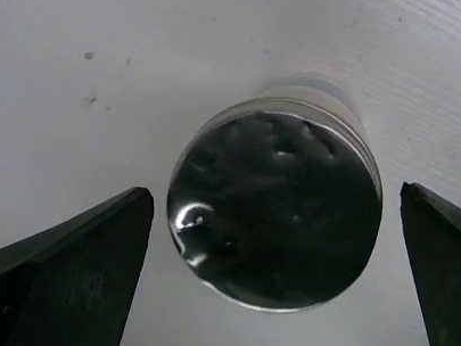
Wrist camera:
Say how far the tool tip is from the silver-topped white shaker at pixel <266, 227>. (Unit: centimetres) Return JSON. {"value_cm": 1.8}
